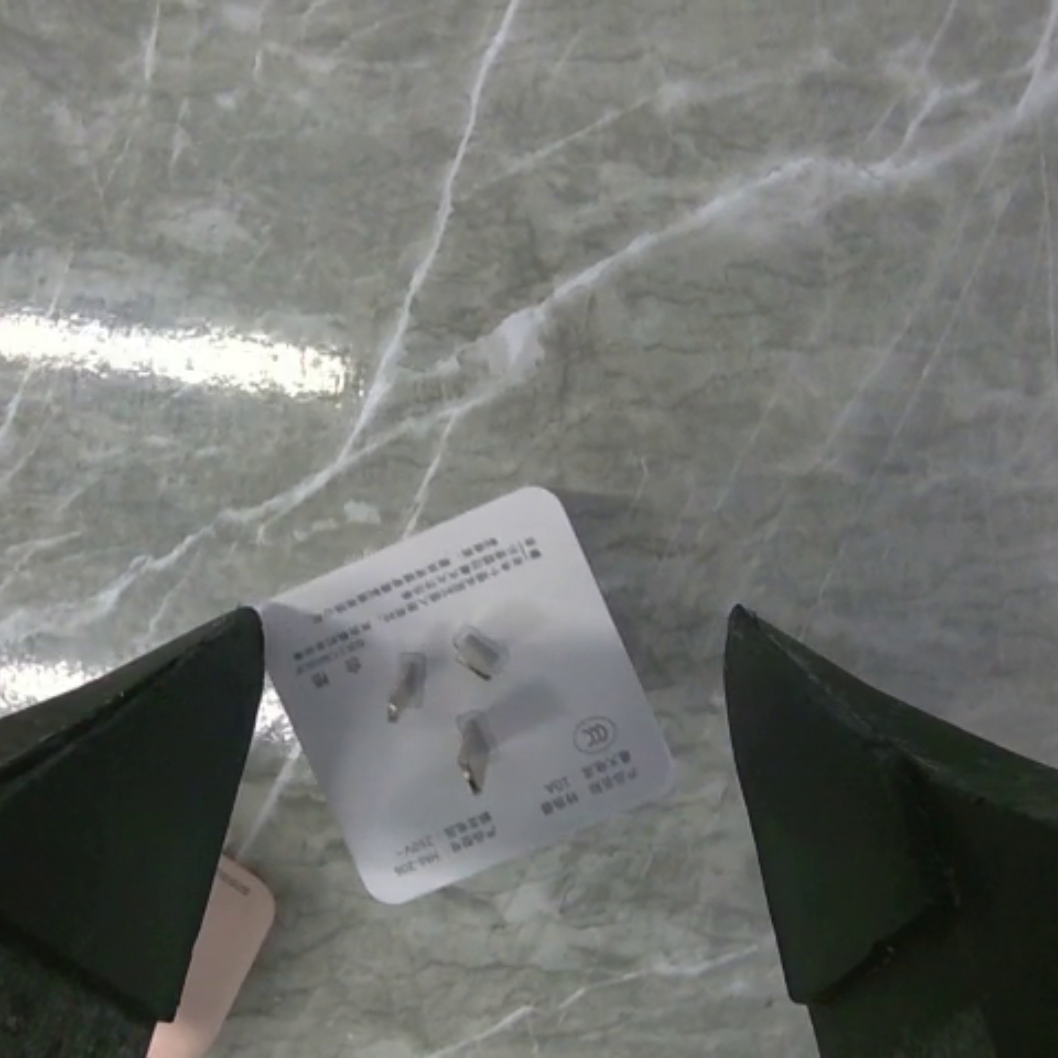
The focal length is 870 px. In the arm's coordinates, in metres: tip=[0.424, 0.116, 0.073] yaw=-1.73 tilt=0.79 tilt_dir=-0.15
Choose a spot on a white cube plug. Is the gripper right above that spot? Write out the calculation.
White cube plug: at (468, 717)
Spot straight below the gripper: (488, 630)
Gap right in the image: about -0.004 m
Gap up in the image: about -0.015 m
Image right, in the arm's axes = (cos(yaw), sin(yaw)) = (cos(-1.73), sin(-1.73)) = (-0.159, -0.987)
Image up, in the arm's axes = (-sin(yaw), cos(yaw)) = (0.987, -0.159)
Move = gap right * image right + gap up * image up = -0.004 * (-0.159, -0.987) + (-0.015) * (0.987, -0.159) = (-0.014, 0.006) m
New position = tip + move = (0.424, 0.116) + (-0.014, 0.006) = (0.410, 0.122) m
Length of the move = sqrt((-0.014)^2 + 0.006^2) = 0.015 m
Lined up (within 0.02 m)? 0.015 < 0.02, so yes
